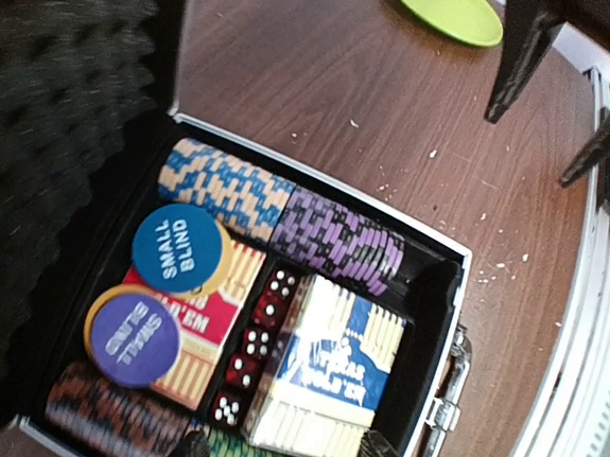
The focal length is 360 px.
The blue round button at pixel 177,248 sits 119 mm from the gripper's fingertips.
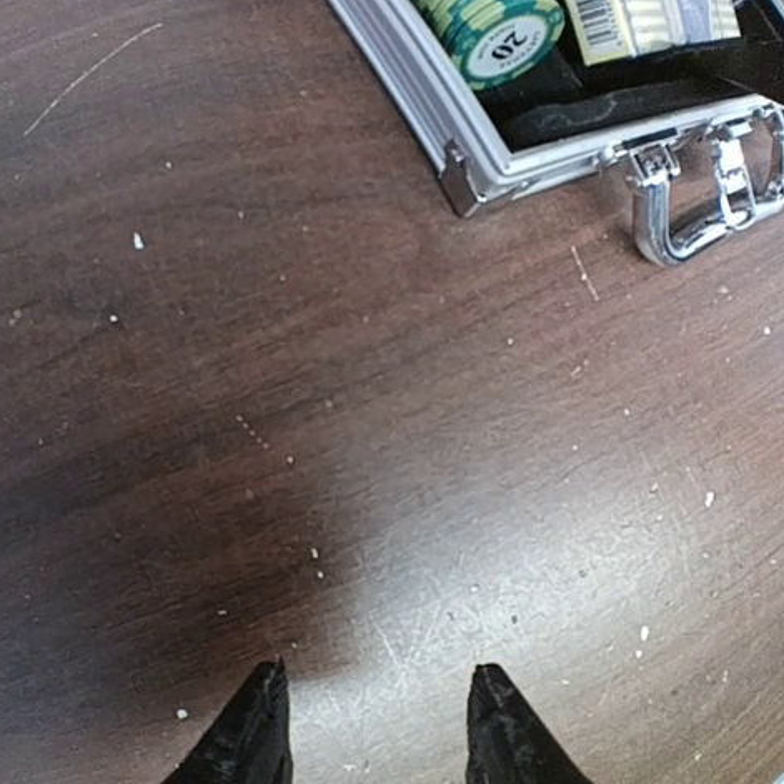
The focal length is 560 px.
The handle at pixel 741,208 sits 194 mm from the gripper's fingertips.
